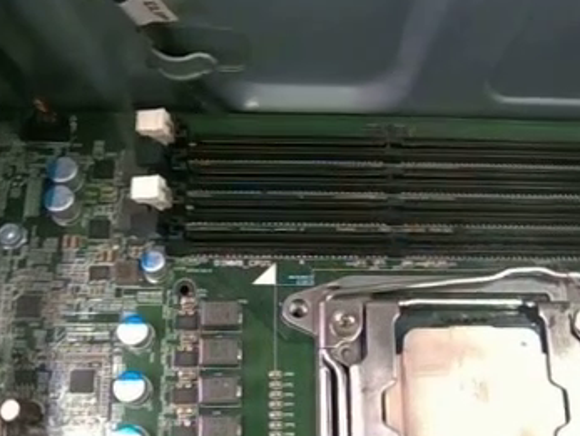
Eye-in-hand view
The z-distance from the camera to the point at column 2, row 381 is 0.180 m.
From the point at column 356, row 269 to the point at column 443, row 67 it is 0.064 m.
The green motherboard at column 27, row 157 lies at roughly 0.205 m from the camera.
